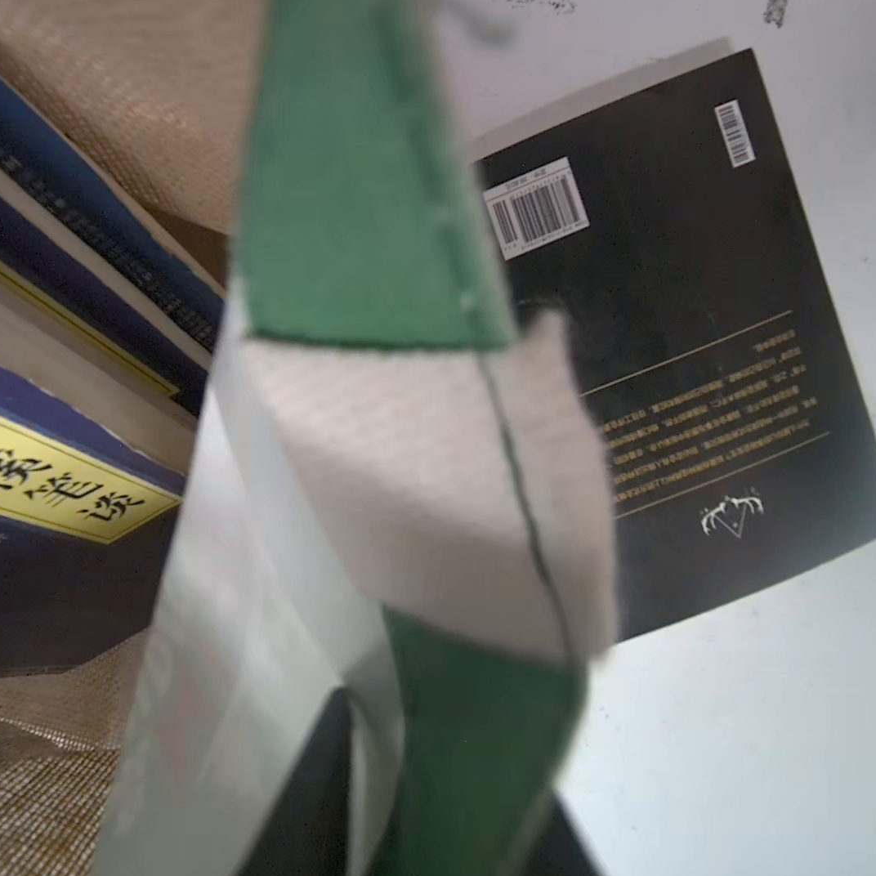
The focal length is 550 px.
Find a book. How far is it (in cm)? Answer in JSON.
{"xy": [646, 220], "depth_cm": 23.6}
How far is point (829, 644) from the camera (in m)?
0.263
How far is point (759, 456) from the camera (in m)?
0.241
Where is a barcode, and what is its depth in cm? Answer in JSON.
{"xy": [728, 114], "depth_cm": 23.6}
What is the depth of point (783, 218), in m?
0.238
